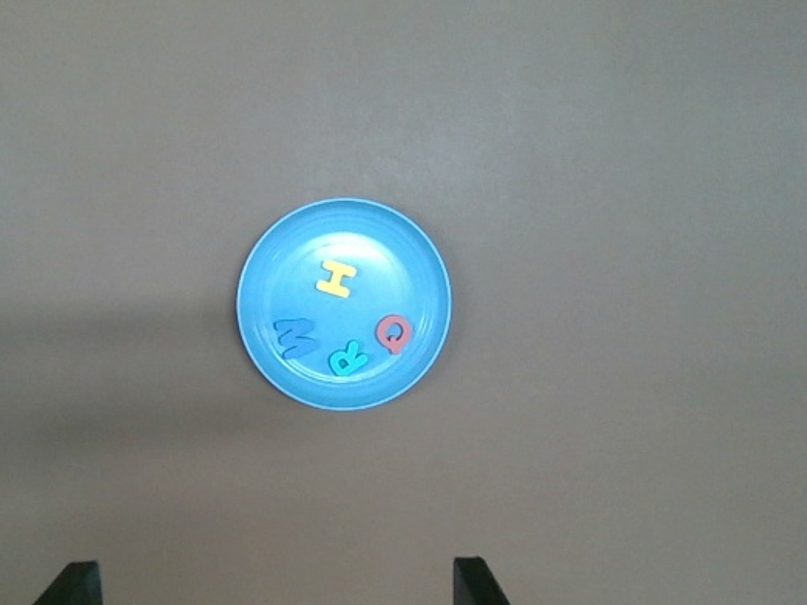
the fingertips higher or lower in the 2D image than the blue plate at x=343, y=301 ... Lower.
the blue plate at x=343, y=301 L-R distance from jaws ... 3.9 centimeters right.
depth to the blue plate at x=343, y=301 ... 56.8 centimeters.
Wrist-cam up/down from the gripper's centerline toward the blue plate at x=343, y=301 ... Up.
